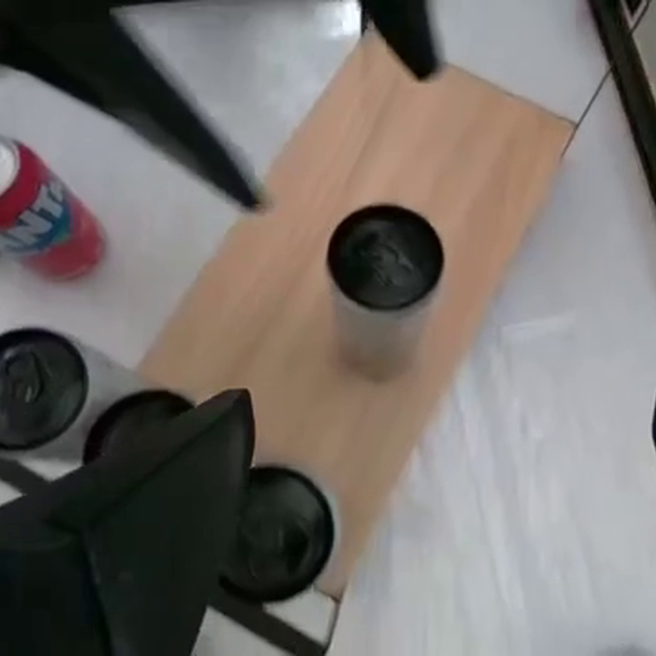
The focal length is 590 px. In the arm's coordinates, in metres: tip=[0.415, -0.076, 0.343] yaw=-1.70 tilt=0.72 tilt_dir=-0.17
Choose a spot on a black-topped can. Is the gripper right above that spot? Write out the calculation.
Black-topped can: pixel (387, 281)
Where the gripper would land: (397, 516)
Error right in the image ~ -0.011 m
Error up in the image ~ 0.095 m
Image right, in the arm's axes = (cos(yaw), sin(yaw)) = (cos(-1.70), sin(-1.70)) = (-0.129, -0.992)
Image up, in the arm's axes = (-sin(yaw), cos(yaw)) = (0.992, -0.129)
Move = error right * image right + error up * image up = -0.011 * (-0.129, -0.992) + 0.095 * (0.992, -0.129) = (0.096, -0.001) m
Goal = tip + move = (0.415, -0.076) + (0.096, -0.001) = (0.511, -0.077) m
Length of the move = sqrt(0.096**2 + (-0.001)**2) = 0.096 m
Lined up (within 0.02 m)? 0.096 >= 0.02, so no
